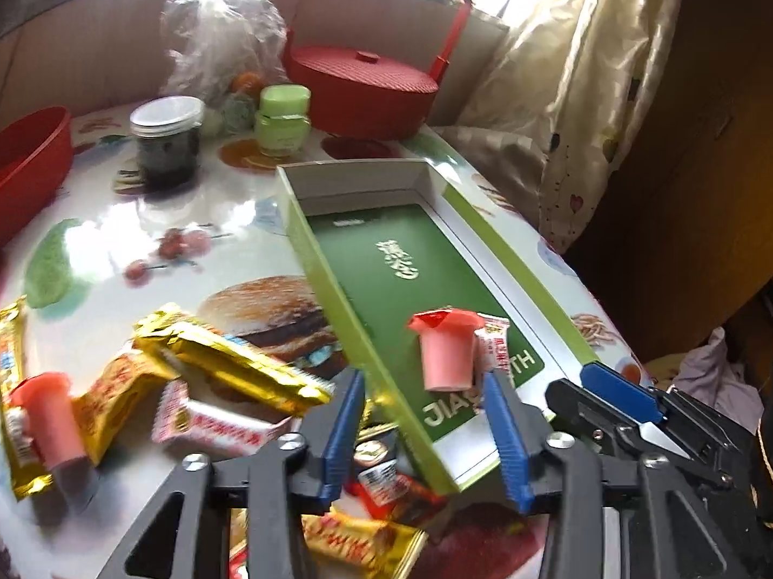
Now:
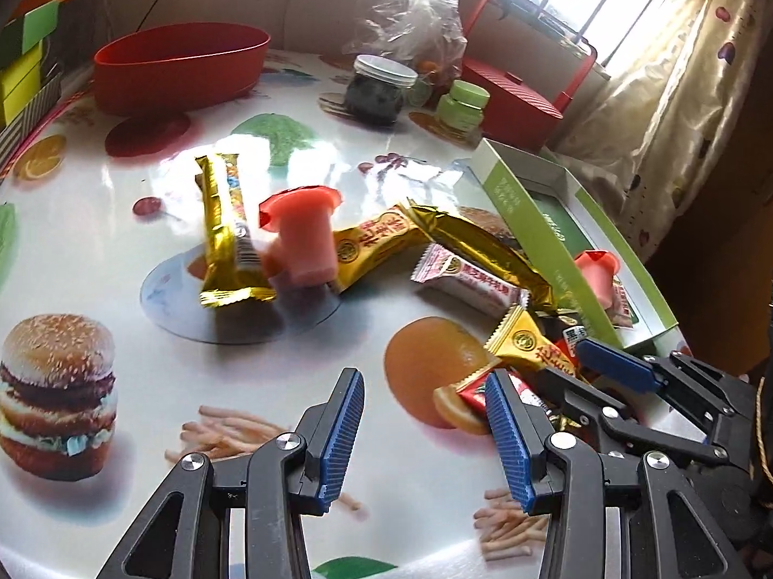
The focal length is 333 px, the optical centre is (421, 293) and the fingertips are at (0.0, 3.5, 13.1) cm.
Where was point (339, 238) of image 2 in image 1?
[81, 406]
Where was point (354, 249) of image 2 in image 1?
[92, 418]
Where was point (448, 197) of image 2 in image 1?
[235, 268]
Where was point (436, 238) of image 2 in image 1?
[181, 370]
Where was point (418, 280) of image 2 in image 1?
[156, 441]
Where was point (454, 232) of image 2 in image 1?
[199, 357]
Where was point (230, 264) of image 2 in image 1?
[16, 461]
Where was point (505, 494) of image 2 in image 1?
out of view
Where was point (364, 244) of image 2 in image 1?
[97, 412]
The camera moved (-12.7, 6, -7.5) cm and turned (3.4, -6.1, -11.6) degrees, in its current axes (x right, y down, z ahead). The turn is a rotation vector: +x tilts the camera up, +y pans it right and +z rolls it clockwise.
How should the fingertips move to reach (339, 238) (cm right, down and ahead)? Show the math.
Same point in image 1: (81, 406)
Lens distortion: too large to triangulate
Depth ≈ 18.3 cm
Right of the camera = (x - centre x) × depth / focal length = (339 - 421) × 18.3 / 333 = -4.5 cm
Down from the camera = (y - centre y) × depth / focal length = (238 - 293) × 18.3 / 333 = -3.0 cm
From the fingertips = (right, down, depth) - fingertips = (-4.5, -3.0, 18.3) - (0.0, 3.5, 13.1) = (-4.5, -6.5, 5.2) cm
If I closed now, would that point be between the fingertips? no
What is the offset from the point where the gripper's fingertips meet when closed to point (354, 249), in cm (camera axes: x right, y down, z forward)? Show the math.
Same point in image 1: (92, 418)
Lens distortion: too large to triangulate
Depth ≈ 18.3 cm
Right of the camera = (x - centre x) × depth / focal length = (354 - 421) × 18.3 / 333 = -3.7 cm
Down from the camera = (y - centre y) × depth / focal length = (249 - 293) × 18.3 / 333 = -2.4 cm
From the fingertips = (right, down, depth) - fingertips = (-3.7, -2.4, 18.3) - (0.0, 3.5, 13.1) = (-3.7, -5.9, 5.2) cm
If I closed now, would that point be between the fingertips? no
